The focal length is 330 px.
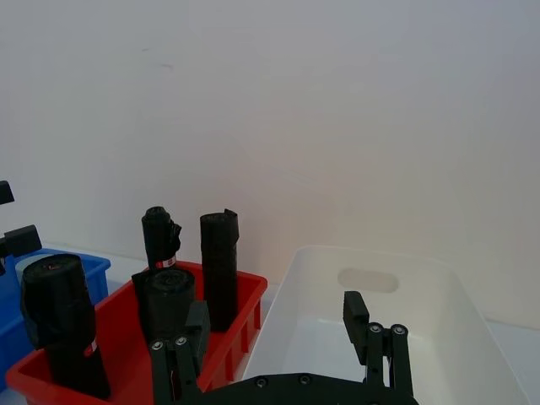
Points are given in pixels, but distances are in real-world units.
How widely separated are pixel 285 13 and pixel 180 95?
199 millimetres

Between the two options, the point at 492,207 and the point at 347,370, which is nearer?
the point at 347,370

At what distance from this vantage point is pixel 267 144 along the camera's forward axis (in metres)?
0.503

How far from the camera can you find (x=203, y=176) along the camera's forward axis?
552 mm

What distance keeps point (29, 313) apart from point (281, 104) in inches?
14.94

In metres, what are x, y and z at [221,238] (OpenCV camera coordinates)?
(-0.057, 0.044, 0.410)

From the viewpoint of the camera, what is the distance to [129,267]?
621 mm

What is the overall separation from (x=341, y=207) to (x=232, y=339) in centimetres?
25.2

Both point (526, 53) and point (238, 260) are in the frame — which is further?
point (238, 260)

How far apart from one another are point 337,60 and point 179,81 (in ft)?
0.791

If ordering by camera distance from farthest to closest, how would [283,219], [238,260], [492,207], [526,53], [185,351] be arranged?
[238,260] > [283,219] > [492,207] > [526,53] > [185,351]

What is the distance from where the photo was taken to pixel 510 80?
0.385 m

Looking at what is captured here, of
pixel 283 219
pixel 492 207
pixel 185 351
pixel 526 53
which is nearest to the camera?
pixel 185 351

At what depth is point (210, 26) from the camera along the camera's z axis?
47.3 cm

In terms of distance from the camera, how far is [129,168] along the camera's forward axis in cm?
59.0

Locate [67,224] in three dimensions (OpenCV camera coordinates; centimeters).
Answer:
(-41.0, 4.3, 67.5)

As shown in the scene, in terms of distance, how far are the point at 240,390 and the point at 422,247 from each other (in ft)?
1.449

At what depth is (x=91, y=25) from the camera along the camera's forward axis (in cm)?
52.5

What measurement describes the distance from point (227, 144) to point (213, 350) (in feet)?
0.976

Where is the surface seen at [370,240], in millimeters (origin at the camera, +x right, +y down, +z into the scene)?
(156, 56, 503)

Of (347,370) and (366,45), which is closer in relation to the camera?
(347,370)

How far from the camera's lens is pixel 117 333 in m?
0.420

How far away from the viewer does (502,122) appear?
40.2 cm
